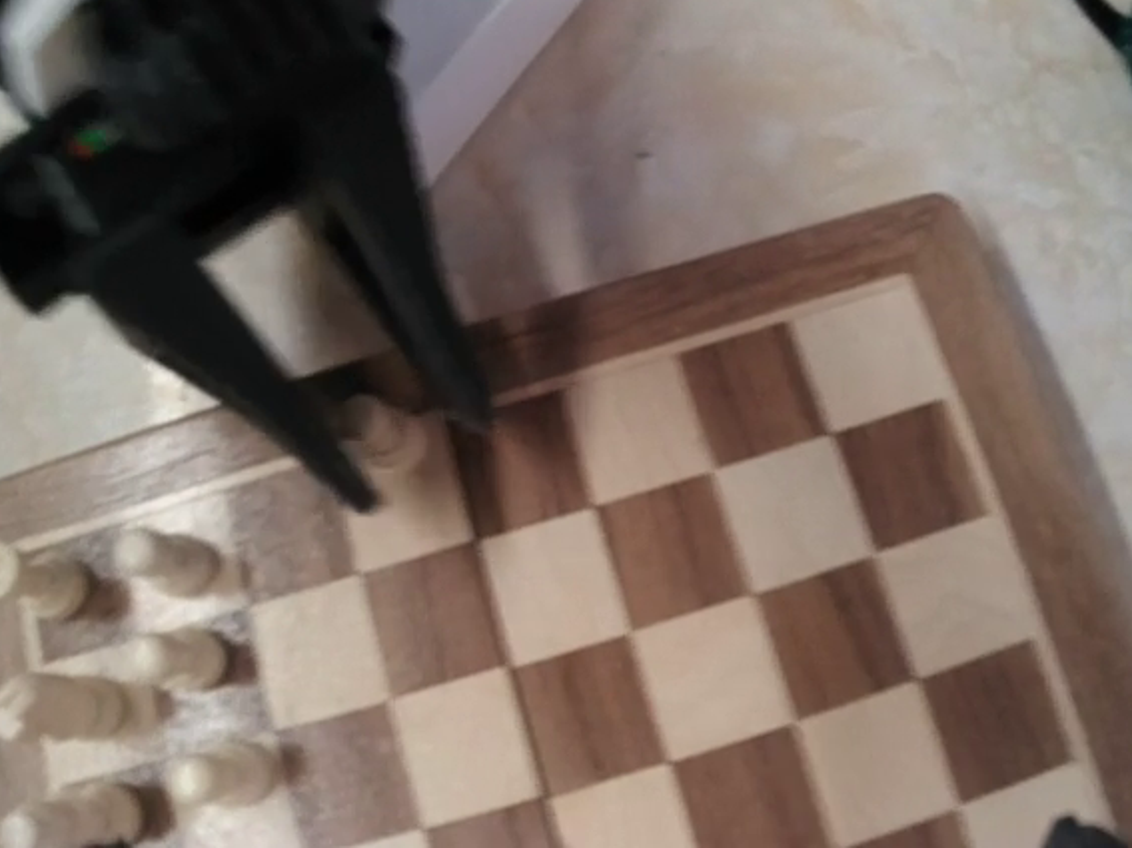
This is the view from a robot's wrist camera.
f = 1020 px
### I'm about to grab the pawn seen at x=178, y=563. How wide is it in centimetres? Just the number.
1.3

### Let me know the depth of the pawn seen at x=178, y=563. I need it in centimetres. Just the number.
22.9

